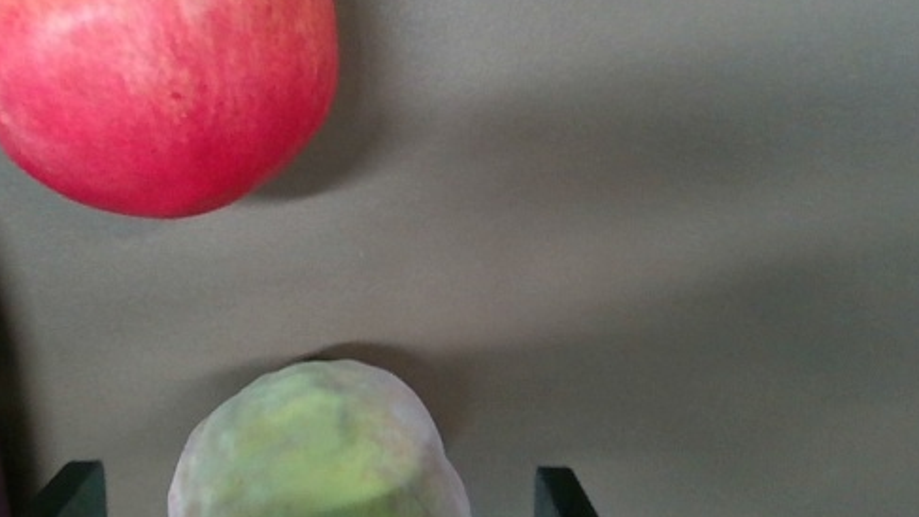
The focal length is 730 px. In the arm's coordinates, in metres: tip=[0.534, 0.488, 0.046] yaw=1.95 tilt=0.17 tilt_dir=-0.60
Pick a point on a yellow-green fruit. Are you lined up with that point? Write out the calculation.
Yellow-green fruit: at (317, 508)
Going straight down, the gripper lands at: (326, 483)
Gap right in the image ≈ 0.000 m
Gap up in the image ≈ 0.000 m
Image right, in the arm's axes = (cos(yaw), sin(yaw)) = (cos(1.95), sin(1.95)) = (-0.370, 0.929)
Image up, in the arm's axes = (-sin(yaw), cos(yaw)) = (-0.929, -0.370)
Move = gap right × image right + gap up × image up = 0.000 × (-0.370, 0.929) + 0.000 × (-0.929, -0.370) = (0.000, 0.000) m
Target = tip + move = (0.534, 0.488) + (0.000, 0.000) = (0.534, 0.488) m
Distance to move = √(0.000² + 0.000²) = 0.000 m
Lined up (within 0.02 m)? 0.000 < 0.02, so yes
